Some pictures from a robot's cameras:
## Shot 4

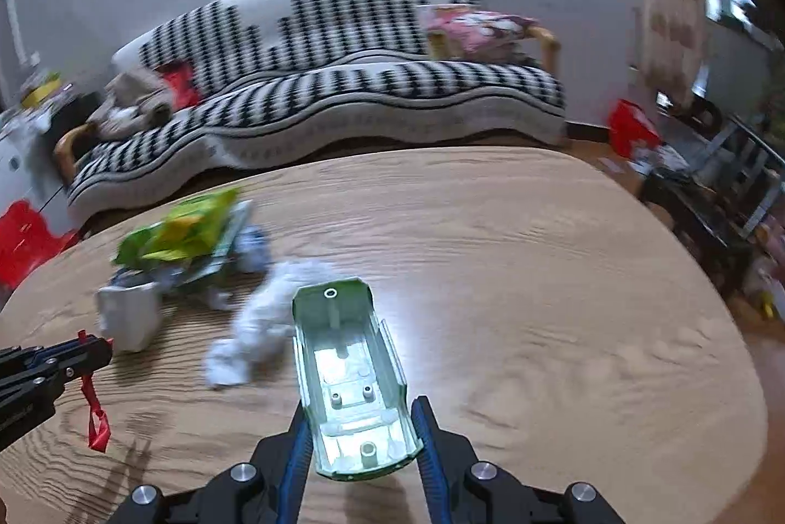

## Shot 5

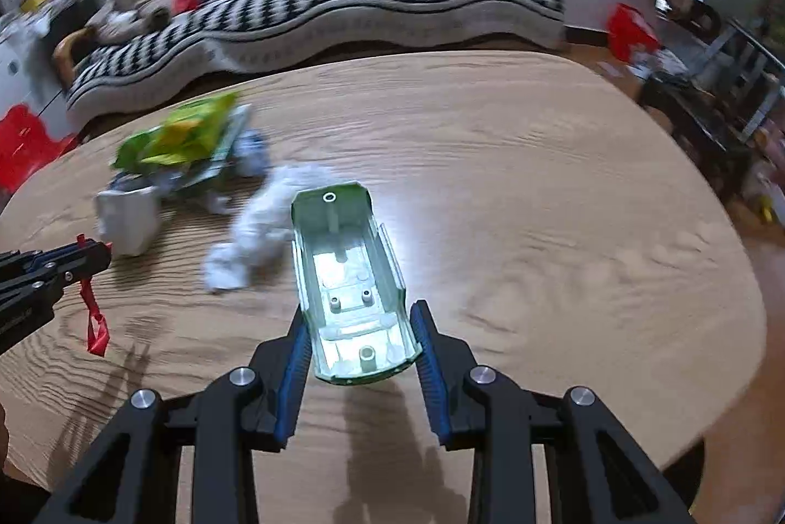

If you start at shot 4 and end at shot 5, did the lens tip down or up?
down

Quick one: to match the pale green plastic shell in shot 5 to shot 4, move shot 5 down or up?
down

